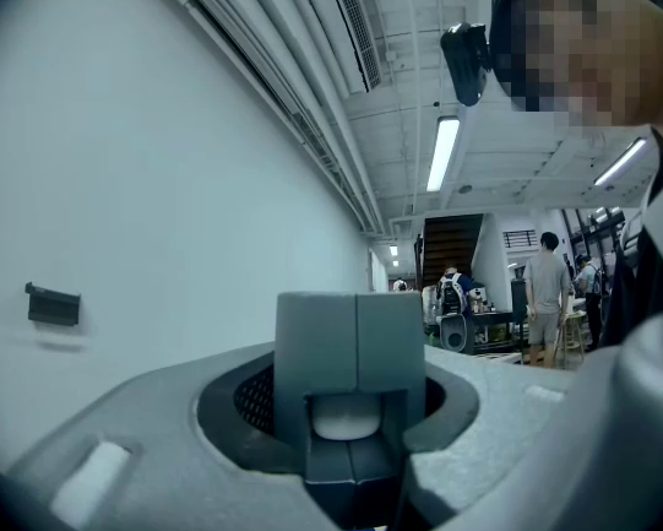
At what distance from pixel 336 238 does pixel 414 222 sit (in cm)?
193.9

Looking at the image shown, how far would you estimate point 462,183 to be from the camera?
2.223m

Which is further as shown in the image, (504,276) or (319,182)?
(504,276)

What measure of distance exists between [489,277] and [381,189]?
9.201ft

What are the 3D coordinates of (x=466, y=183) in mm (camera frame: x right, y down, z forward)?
(2011, -1188, 2203)

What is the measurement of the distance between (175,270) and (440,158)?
229.7cm

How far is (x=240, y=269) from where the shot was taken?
1002 millimetres

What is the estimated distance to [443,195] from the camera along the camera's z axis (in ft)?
8.387

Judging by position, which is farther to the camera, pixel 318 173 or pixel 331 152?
pixel 318 173

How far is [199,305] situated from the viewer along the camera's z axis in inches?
29.39

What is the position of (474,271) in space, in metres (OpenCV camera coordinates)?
(3.339, 0.211, 3.675)

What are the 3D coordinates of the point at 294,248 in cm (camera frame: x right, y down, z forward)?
(-31.0, -14.2, 153.7)

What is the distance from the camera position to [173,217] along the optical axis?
636 mm

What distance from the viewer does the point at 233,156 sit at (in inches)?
36.19

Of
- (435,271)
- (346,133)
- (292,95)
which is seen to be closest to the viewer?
(292,95)

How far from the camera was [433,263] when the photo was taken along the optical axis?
4098 mm

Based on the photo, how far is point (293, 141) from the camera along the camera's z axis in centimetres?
151.7

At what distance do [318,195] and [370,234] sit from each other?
6.640 feet

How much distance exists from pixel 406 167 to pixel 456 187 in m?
0.990

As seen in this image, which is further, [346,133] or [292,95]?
[346,133]

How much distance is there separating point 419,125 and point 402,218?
2064 millimetres

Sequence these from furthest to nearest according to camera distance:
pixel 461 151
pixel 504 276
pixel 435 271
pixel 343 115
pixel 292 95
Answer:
pixel 435 271 > pixel 504 276 > pixel 461 151 > pixel 343 115 > pixel 292 95

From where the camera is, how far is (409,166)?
2.144 meters
